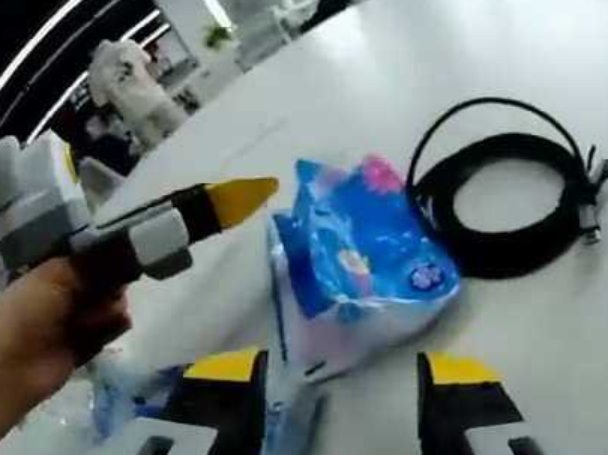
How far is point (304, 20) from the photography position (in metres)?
2.524

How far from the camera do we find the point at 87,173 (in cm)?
188.8

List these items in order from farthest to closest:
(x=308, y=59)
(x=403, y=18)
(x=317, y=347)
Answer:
(x=308, y=59) → (x=403, y=18) → (x=317, y=347)

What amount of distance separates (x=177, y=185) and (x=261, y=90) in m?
0.280

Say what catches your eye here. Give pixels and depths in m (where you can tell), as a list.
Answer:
- blue tissue packet [353, 260]: 0.158 m
- coiled black cable [505, 192]

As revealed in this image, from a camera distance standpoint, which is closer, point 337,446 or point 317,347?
point 337,446

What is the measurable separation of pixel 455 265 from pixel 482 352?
44 millimetres

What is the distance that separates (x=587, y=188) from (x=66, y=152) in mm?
309

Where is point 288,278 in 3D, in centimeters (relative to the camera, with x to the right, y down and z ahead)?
(-1.0, 3.4, 20.8)

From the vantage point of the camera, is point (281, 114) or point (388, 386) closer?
point (388, 386)

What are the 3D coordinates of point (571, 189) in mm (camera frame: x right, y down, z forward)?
(136, -18, 120)

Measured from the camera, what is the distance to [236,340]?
0.660ft

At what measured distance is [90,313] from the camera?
165mm

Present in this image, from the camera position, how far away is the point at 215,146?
52.1cm

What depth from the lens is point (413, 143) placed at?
235mm

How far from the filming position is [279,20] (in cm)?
268.5

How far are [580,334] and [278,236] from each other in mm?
207

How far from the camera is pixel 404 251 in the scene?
157 mm
